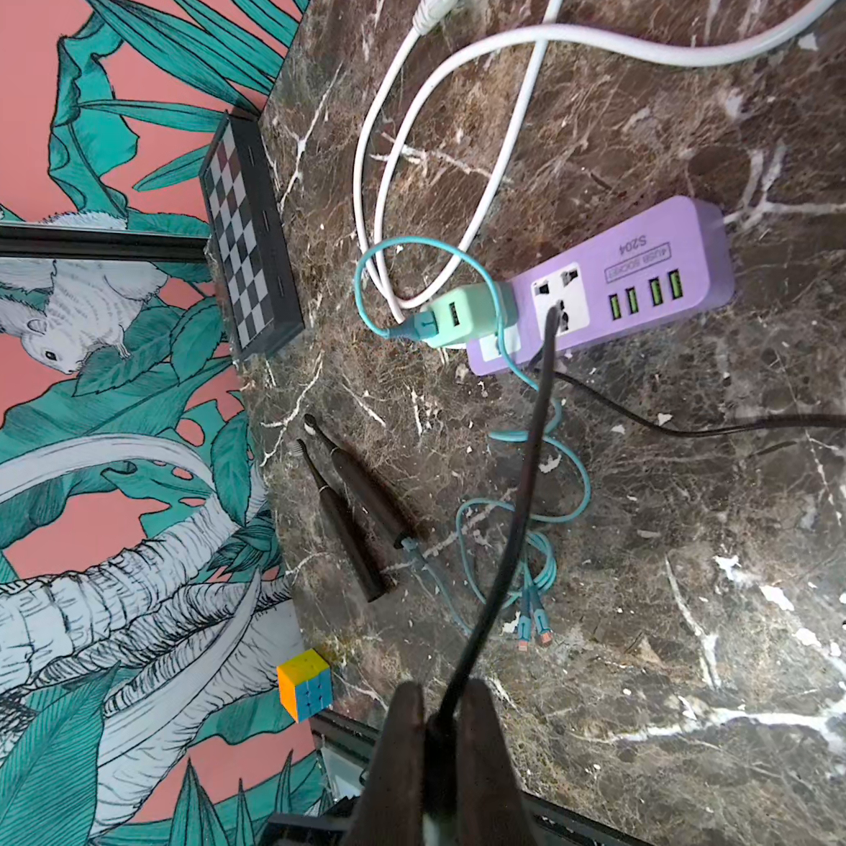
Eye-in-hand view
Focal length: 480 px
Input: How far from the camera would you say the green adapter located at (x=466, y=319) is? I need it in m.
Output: 0.270 m
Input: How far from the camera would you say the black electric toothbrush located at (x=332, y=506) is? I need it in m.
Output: 0.560 m
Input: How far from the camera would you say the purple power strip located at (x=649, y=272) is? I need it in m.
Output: 0.238 m
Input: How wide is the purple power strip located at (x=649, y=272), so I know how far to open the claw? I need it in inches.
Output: 2.0 in
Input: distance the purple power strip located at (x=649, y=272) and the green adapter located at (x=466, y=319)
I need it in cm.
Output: 9.5 cm
